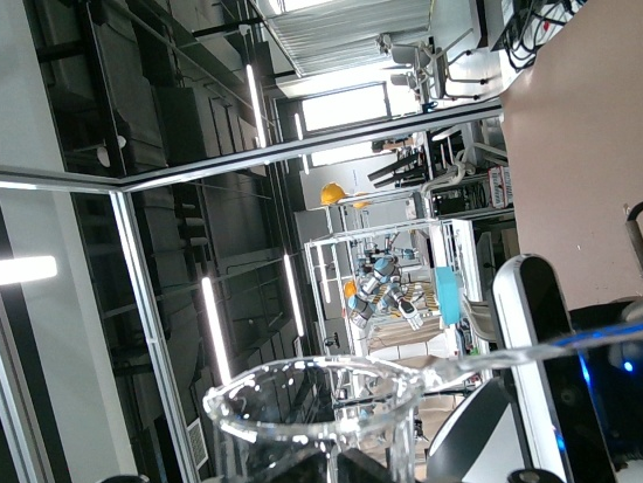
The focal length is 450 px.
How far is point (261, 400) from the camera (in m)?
0.13
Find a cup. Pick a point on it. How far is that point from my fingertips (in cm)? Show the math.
Where the fingertips would meet: pixel (336, 447), depth ≈ 16.4 cm
Cup: pixel (315, 437), depth ≈ 9.7 cm
Forward = object depth - fingertip depth = 9.7 - 16.4 = -6.7 cm
Right of the fingertips ≈ 0.0 cm
Down from the fingertips ≈ -2.7 cm
Straight-line distance = √(forward² + right² + down²) = √((-6.7)² + 0.0² + (-2.7)²) = 7.2 cm
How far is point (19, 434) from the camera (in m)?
0.93
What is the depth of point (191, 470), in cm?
146.9
